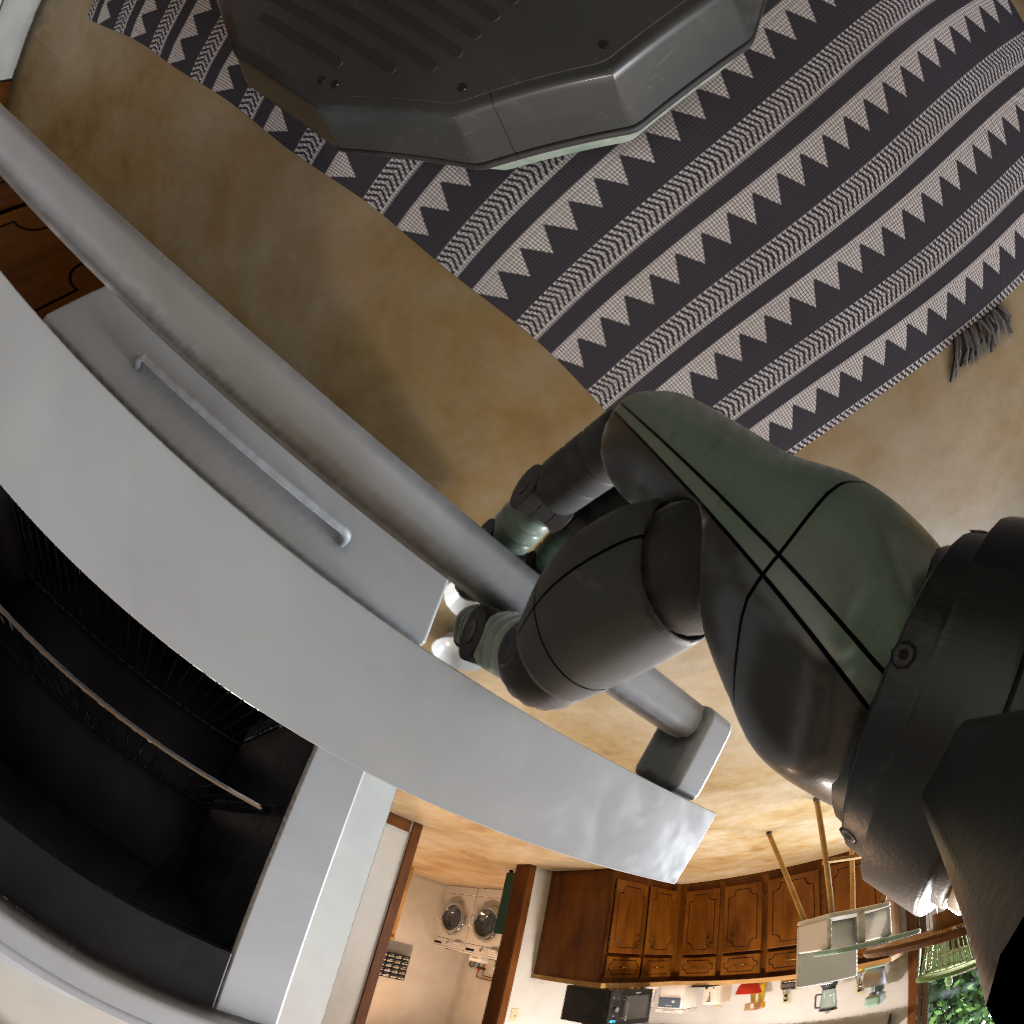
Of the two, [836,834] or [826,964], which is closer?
[826,964]

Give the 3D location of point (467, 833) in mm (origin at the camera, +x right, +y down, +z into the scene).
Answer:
(-274, 1979, 2544)

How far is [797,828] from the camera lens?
1.858 metres

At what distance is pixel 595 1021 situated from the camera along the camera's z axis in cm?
181.7

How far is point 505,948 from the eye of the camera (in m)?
2.444

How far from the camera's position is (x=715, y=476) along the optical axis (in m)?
0.089

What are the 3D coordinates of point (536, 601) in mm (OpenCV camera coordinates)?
(6, 21, 114)

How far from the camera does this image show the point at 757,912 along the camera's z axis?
7.748ft

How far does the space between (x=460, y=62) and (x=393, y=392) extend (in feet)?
1.817

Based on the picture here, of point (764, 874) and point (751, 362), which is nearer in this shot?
point (751, 362)

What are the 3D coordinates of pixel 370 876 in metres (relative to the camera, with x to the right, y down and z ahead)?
(-0.824, 2.122, 2.202)

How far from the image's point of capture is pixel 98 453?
0.104 metres

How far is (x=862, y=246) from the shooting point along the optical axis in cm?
47.6

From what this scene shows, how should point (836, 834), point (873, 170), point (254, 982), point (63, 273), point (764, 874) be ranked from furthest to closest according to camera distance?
point (764, 874) > point (836, 834) > point (63, 273) > point (873, 170) > point (254, 982)

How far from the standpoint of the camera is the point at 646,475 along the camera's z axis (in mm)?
113

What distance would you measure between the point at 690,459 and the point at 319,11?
49.0 cm

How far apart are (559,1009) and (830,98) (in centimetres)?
461.4

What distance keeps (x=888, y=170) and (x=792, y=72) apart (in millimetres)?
183

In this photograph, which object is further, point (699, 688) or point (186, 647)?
point (699, 688)

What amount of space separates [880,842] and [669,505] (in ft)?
0.247

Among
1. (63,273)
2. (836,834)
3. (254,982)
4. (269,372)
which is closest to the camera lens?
(269,372)

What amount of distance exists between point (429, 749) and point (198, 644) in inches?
3.12

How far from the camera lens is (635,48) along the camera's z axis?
0.794 ft
